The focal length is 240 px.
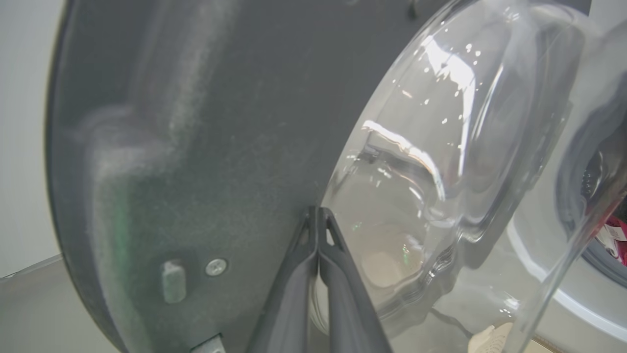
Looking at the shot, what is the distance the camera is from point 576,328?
1.105ft

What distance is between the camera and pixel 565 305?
339 mm

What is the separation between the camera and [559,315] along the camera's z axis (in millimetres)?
349

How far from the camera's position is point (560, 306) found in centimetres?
34.5
